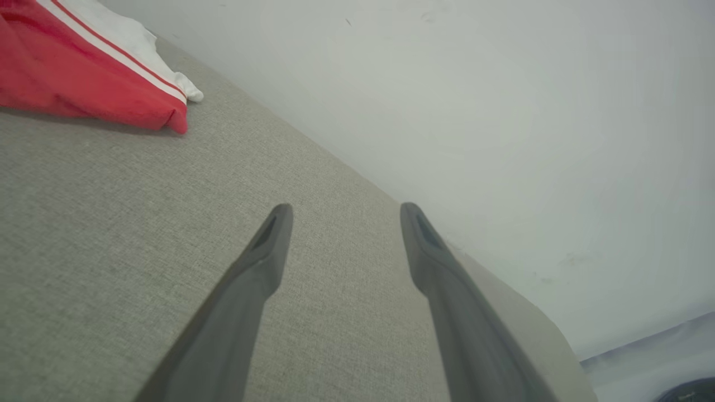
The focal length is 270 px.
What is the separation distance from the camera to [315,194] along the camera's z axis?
33.7 centimetres

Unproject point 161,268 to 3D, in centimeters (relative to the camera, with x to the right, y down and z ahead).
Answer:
(-13.0, 5.2, 17.9)

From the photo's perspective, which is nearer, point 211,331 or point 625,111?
point 211,331

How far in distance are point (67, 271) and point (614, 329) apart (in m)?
1.325

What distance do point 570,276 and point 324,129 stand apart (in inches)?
31.60

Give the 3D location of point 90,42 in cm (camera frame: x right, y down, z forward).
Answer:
(-22.9, -12.9, 22.1)

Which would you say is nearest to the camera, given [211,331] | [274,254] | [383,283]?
[211,331]

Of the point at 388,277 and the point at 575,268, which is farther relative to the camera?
the point at 575,268

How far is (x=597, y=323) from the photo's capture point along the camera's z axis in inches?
33.67

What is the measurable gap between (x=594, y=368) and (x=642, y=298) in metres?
0.392

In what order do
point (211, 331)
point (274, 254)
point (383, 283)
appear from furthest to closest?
1. point (383, 283)
2. point (274, 254)
3. point (211, 331)

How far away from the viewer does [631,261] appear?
0.711 meters

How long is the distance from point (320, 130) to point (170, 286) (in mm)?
483

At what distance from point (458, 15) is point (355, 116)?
0.264m

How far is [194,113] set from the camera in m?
0.300

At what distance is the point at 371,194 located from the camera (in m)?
0.441

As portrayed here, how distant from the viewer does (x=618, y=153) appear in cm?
57.0

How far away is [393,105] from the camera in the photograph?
1.867 ft

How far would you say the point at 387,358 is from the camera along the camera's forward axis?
0.793 feet

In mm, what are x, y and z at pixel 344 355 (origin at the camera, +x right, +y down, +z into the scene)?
(-9, 133, 219)

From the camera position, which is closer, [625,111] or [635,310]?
[625,111]

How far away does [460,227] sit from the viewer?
28.11 inches

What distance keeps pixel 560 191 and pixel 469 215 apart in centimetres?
21.3
